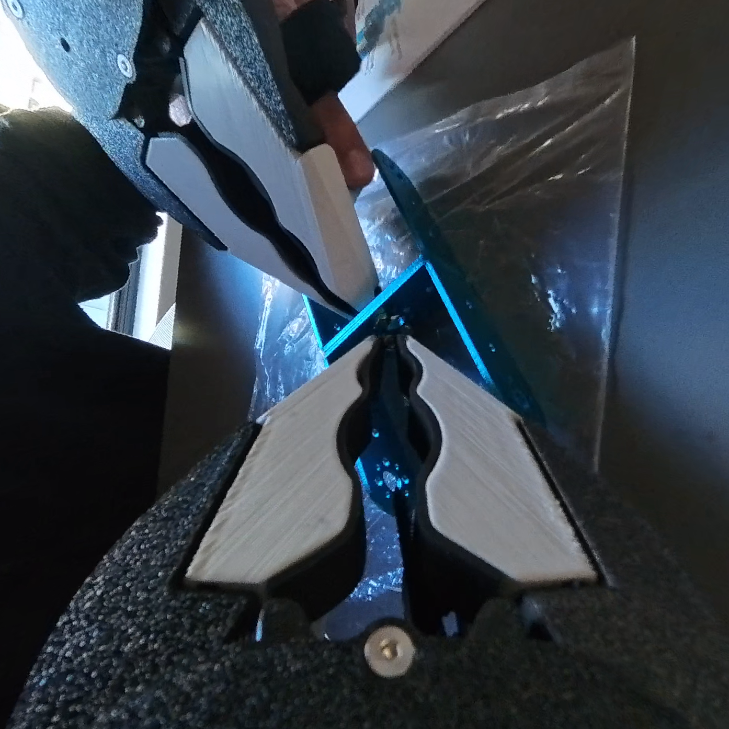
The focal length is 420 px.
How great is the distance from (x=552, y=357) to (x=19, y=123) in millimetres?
439

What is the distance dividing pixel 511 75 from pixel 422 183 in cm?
4.8

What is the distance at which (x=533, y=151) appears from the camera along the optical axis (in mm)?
143

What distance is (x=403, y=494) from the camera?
13.8cm

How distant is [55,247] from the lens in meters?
0.367

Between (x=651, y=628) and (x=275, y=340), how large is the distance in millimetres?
207

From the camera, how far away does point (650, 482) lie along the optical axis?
10.1 centimetres

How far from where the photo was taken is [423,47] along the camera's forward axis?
0.625ft

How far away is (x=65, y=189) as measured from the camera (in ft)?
1.202

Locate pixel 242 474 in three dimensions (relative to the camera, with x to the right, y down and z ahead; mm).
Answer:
(-23, 22, 83)

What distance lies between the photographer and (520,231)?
14.1 cm

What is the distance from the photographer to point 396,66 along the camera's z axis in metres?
0.202

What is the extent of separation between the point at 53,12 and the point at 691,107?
0.618ft

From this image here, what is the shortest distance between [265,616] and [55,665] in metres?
0.026

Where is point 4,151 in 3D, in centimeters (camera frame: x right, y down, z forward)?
(-27.0, -16.0, 35.0)

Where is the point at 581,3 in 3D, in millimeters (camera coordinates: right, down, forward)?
(73, -119, 141)

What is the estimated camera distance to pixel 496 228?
148 millimetres

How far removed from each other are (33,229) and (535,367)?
0.397 meters
